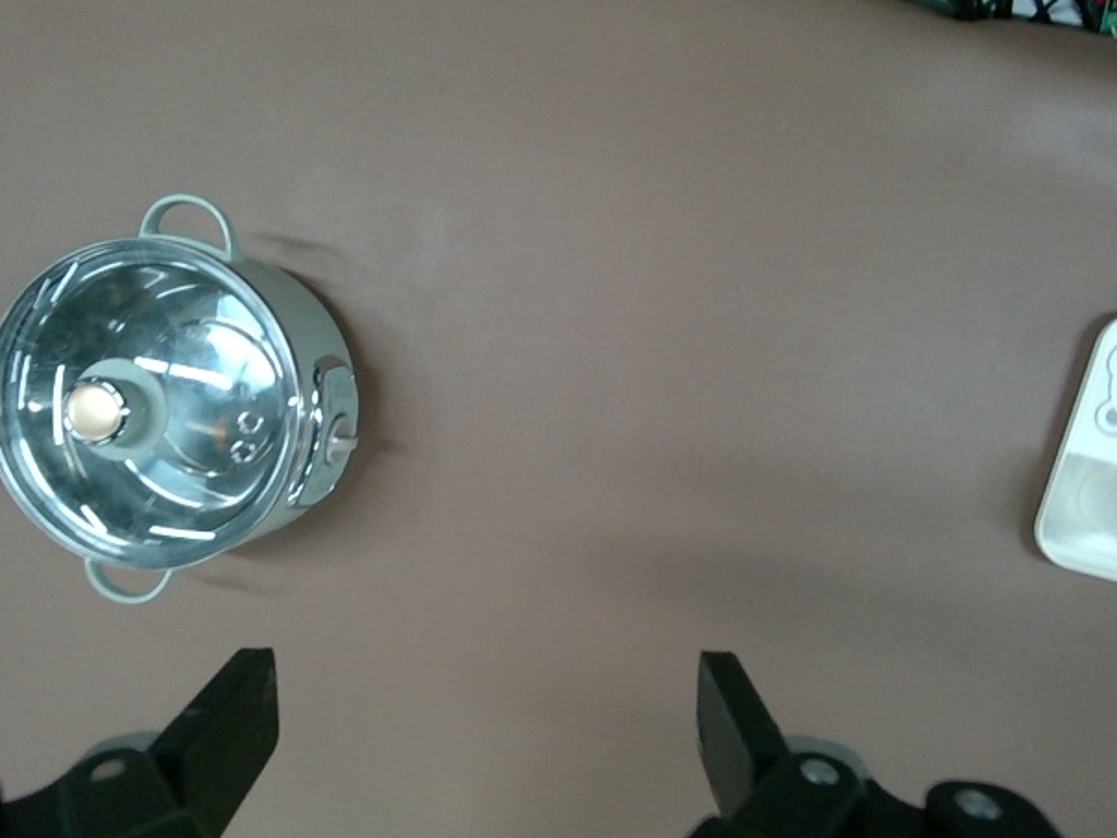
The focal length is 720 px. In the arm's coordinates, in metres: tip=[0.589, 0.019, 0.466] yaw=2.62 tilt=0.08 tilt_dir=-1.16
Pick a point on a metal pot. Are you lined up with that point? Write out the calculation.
Metal pot: at (117, 394)
Spot straight below the gripper: (556, 468)
Offset right in the image ≈ -0.278 m
Offset up in the image ≈ 0.072 m
Image right, in the arm's axes = (cos(yaw), sin(yaw)) = (cos(2.62), sin(2.62)) = (-0.867, 0.498)
Image up, in the arm's axes = (-sin(yaw), cos(yaw)) = (-0.498, -0.867)
Move = offset right × image right + offset up × image up = -0.278 × (-0.867, 0.498) + 0.072 × (-0.498, -0.867) = (0.205, -0.201) m
Goal = tip + move = (0.589, 0.019) + (0.205, -0.201) = (0.794, -0.182) m
Distance to move = √(0.205² + (-0.201)²) = 0.287 m
Lined up (within 0.02 m)? 0.287 ≥ 0.02, so no
